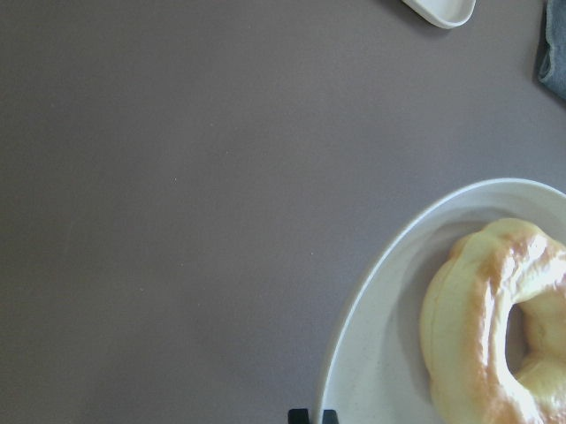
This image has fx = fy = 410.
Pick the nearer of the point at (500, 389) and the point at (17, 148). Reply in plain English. Looks like the point at (500, 389).
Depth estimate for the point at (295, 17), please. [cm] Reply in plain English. It's about 29.9 centimeters away.
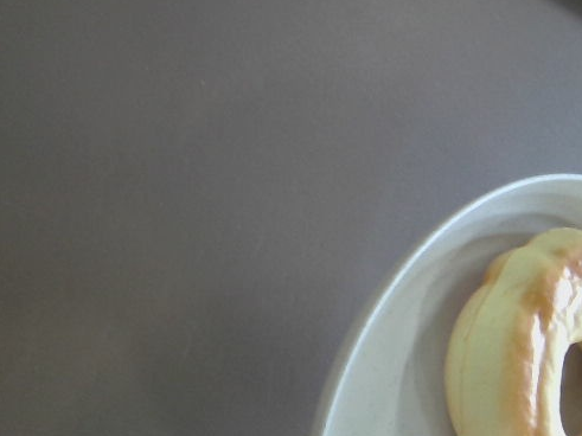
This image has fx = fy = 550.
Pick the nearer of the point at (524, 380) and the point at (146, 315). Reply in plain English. Looks like the point at (524, 380).
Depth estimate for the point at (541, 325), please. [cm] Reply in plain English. It's about 18.2 centimeters away.
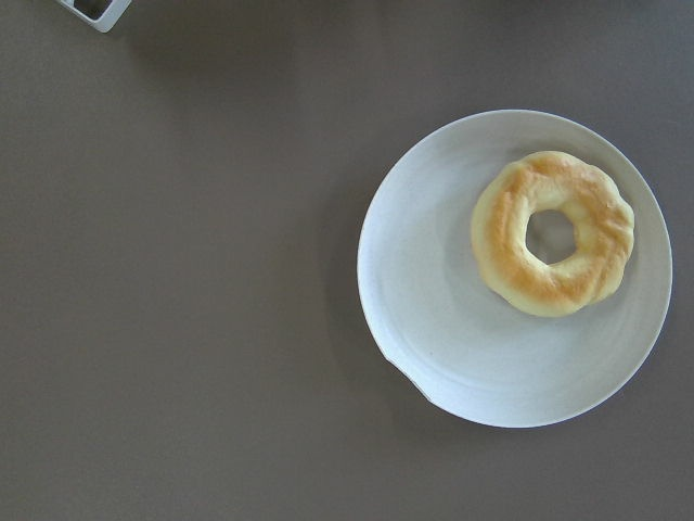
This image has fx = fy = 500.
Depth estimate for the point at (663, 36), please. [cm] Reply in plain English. It's about 35.3 centimeters away.
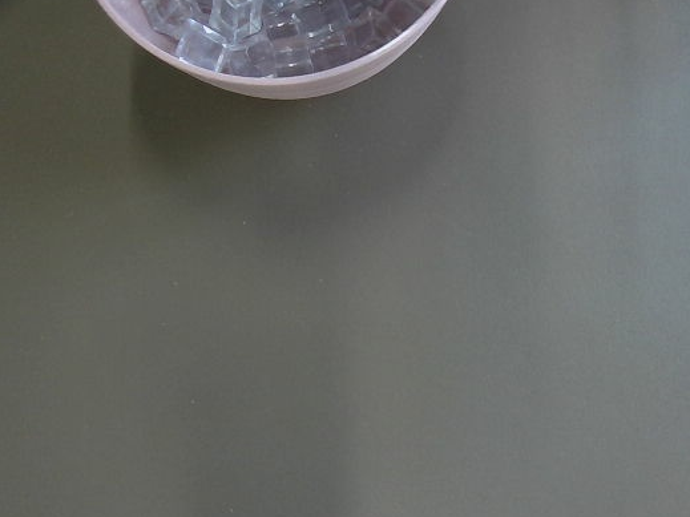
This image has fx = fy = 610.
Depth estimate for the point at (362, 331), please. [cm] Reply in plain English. It's about 35.5 centimeters away.
